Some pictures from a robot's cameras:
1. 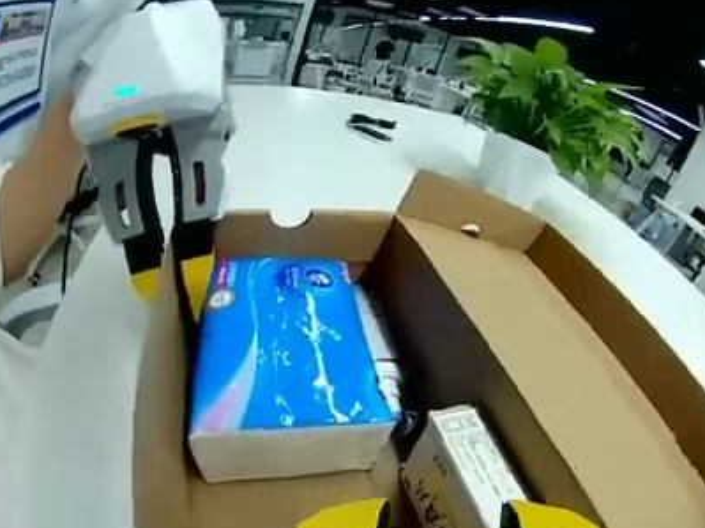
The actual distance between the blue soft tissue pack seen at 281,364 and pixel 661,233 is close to 4794 millimeters.
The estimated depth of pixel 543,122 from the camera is 544 millimeters.
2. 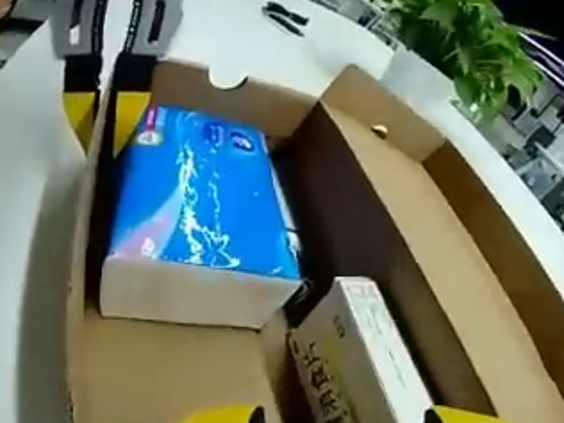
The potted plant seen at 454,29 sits 555 millimeters from the camera.
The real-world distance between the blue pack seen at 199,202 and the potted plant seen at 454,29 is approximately 590 millimeters.
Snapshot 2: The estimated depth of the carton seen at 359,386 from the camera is 158 millimeters.
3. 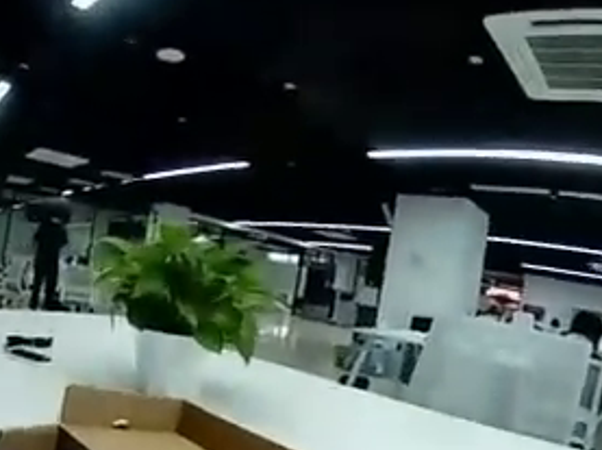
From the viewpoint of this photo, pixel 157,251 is 820 millimeters away.
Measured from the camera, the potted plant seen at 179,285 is 809 millimeters away.
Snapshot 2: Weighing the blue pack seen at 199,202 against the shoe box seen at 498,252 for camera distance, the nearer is the blue pack.
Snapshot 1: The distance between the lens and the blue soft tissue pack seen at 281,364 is 176 millimeters.
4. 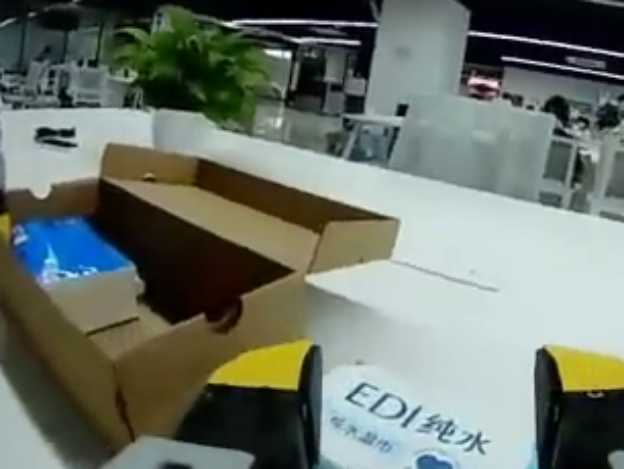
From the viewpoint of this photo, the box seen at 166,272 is 381 millimeters away.
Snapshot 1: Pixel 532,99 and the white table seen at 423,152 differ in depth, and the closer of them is pixel 532,99.
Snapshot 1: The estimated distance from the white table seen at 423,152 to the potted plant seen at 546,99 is 357 millimeters.
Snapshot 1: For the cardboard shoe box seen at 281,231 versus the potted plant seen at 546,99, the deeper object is the potted plant.
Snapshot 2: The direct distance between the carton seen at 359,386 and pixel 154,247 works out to 113 millimeters.
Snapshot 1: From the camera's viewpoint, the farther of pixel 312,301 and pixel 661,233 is pixel 661,233.
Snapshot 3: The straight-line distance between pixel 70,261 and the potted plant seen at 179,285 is 4888 millimeters.
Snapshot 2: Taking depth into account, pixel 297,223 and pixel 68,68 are 181 millimeters apart.
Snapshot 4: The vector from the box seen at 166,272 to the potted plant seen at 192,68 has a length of 579 millimeters.
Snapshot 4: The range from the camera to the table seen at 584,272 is 551 millimeters.
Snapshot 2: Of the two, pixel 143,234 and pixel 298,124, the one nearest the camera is pixel 143,234.
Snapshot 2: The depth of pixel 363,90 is 293 millimeters.
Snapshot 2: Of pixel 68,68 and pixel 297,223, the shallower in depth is pixel 68,68.
